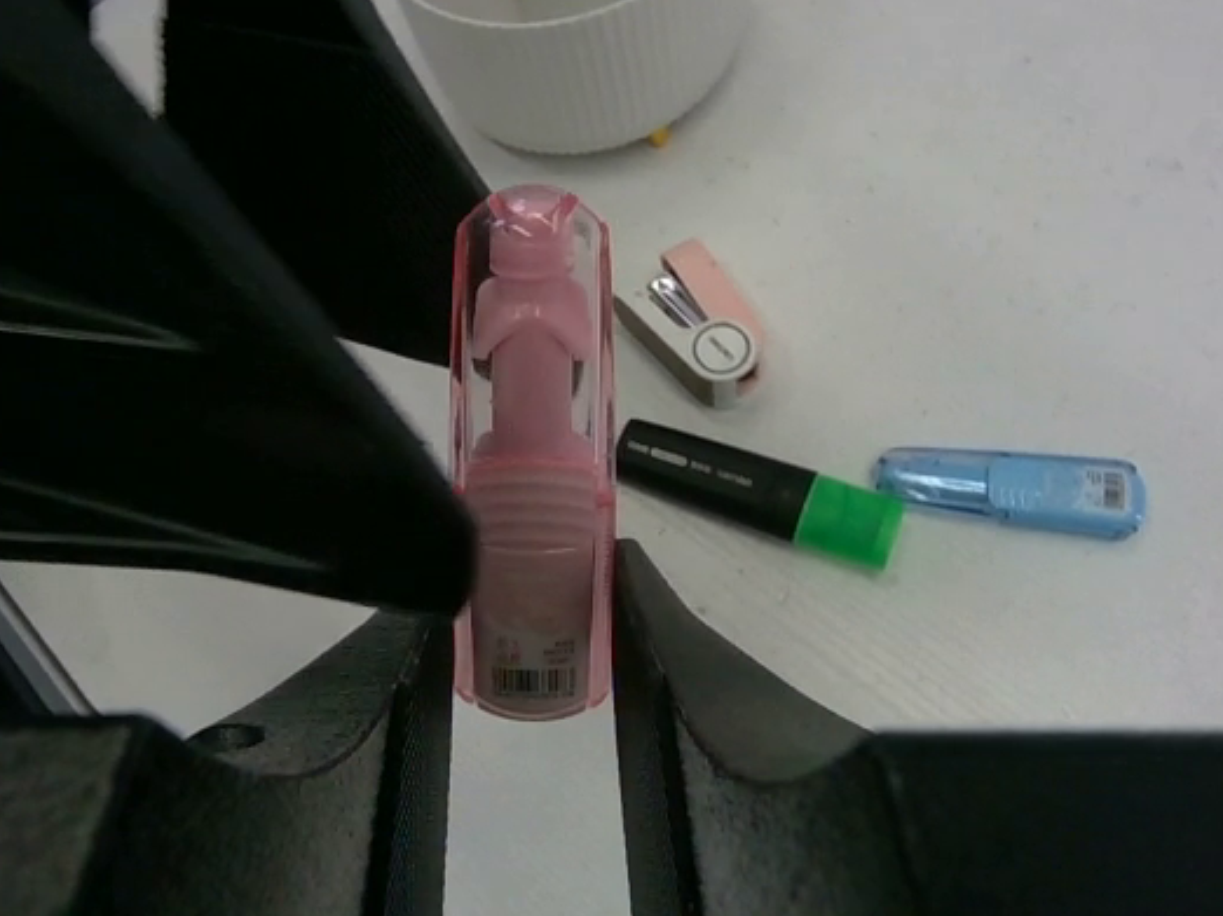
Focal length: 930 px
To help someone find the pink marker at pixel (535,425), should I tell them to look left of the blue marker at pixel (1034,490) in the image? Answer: Yes
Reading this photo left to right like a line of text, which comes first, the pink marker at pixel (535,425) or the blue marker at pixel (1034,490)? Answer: The pink marker
